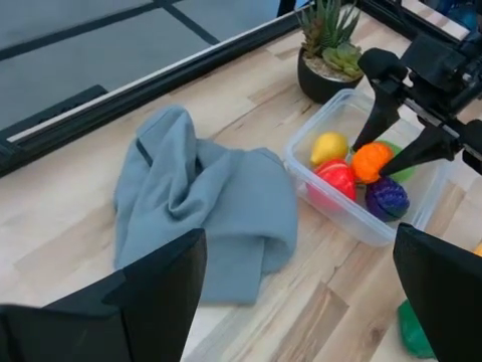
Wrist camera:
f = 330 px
- Which of the gripper's sides, right or left, faces away from the purple fruit at (388,199) from the wrist camera's view?
- left
- Do you disagree or agree: the gripper isn't to the left of the purple fruit at (388,199) in the wrist camera image.
- disagree
